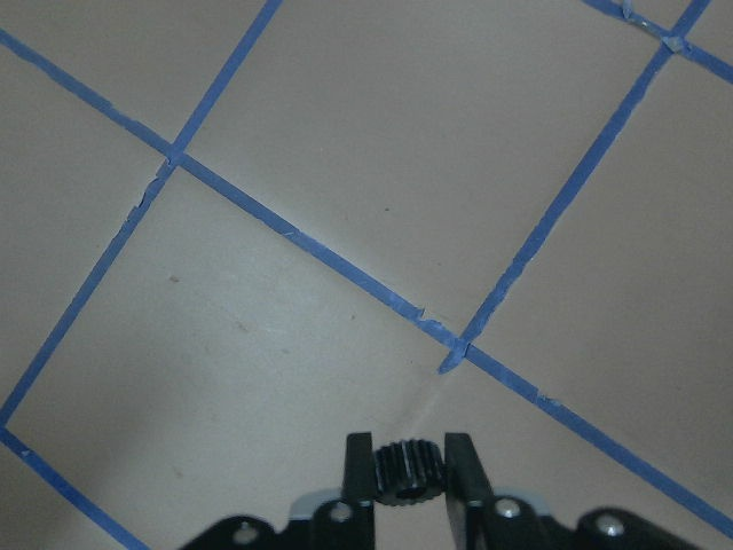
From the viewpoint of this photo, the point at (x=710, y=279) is 33 cm away.
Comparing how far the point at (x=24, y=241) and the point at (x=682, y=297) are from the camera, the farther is the point at (x=24, y=241).
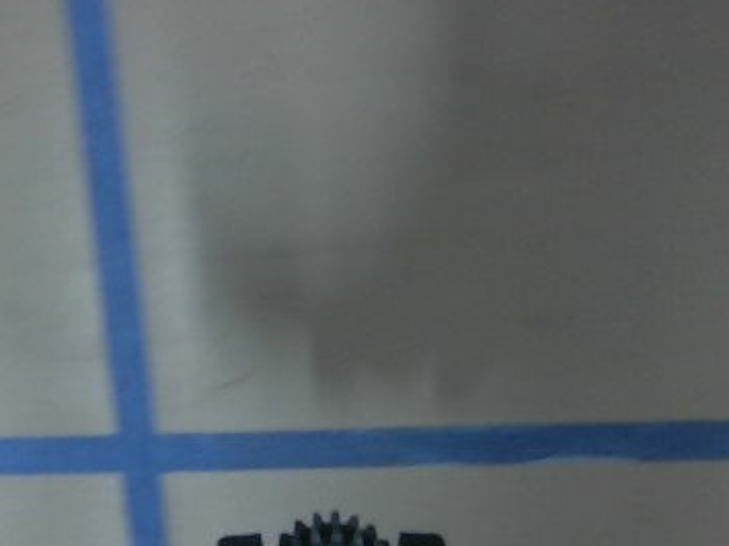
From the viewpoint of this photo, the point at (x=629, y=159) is 23 cm away.
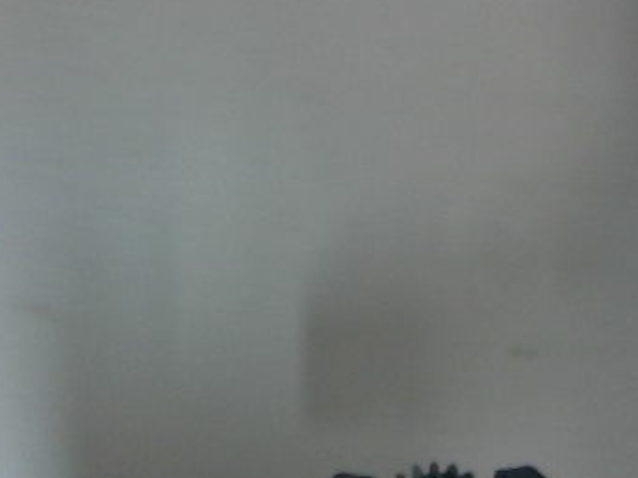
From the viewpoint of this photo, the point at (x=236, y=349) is 21 cm away.
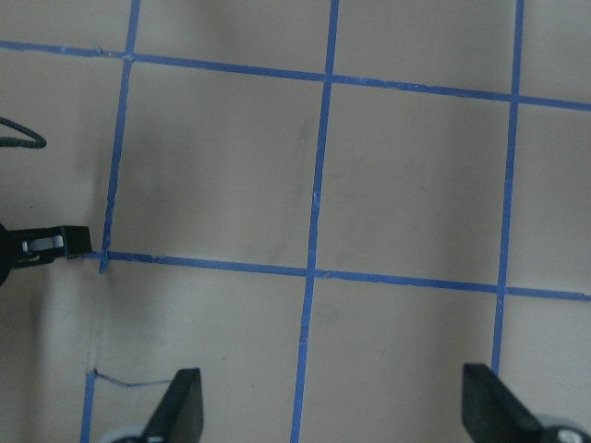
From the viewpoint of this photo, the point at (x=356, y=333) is 52 cm away.
